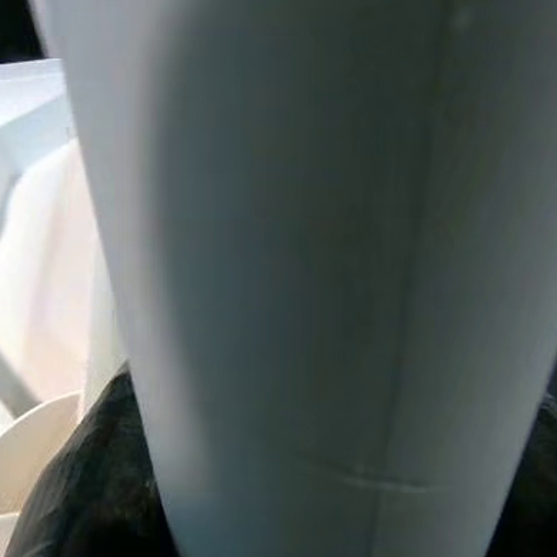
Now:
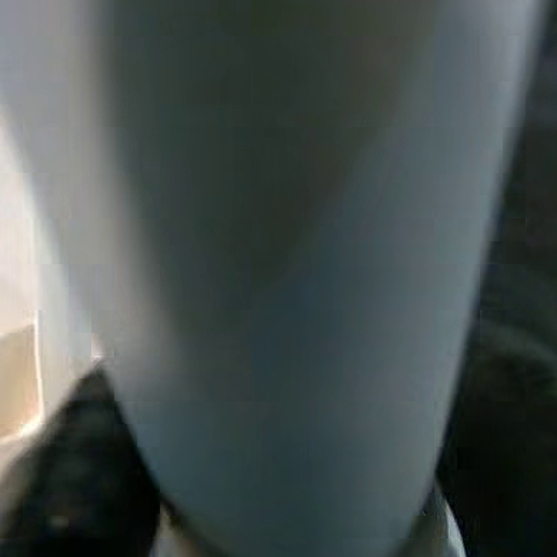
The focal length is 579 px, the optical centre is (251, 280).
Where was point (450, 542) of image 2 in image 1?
out of view
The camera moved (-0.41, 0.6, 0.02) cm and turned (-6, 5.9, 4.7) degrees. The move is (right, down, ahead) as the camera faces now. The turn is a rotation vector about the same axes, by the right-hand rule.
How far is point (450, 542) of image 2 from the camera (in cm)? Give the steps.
Same point in image 1: out of view, so can't triangulate
Depth ≈ 6.7 cm
